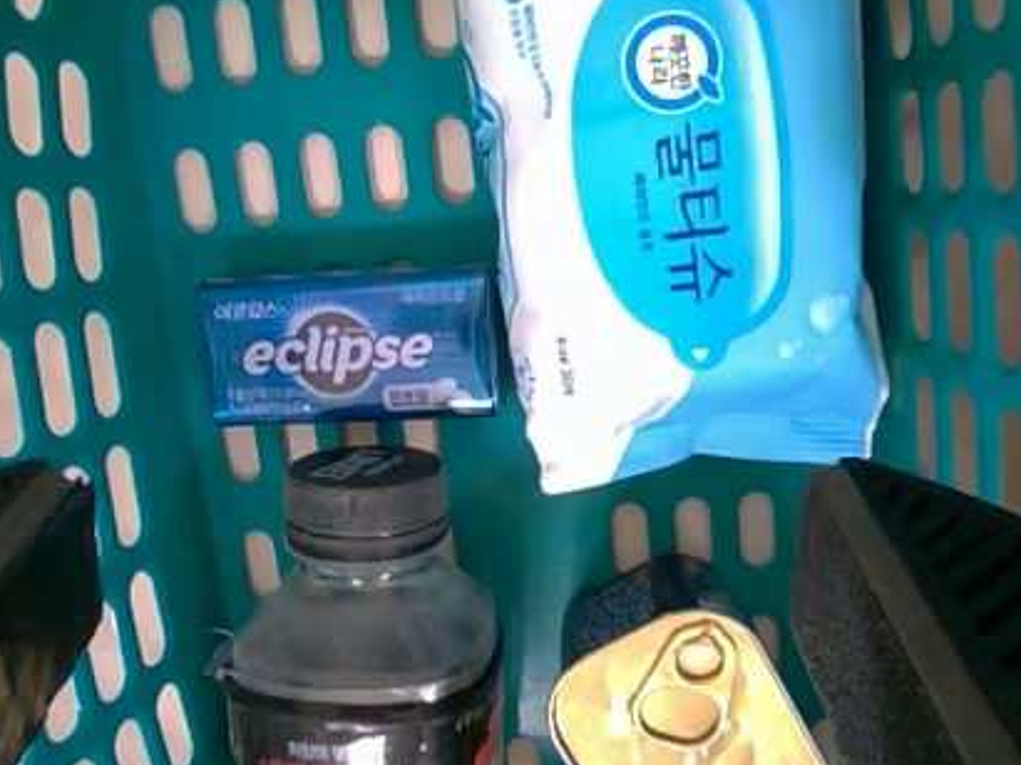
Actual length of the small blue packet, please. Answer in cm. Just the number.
7.5
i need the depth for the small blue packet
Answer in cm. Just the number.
24.6
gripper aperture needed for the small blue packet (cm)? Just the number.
3.7
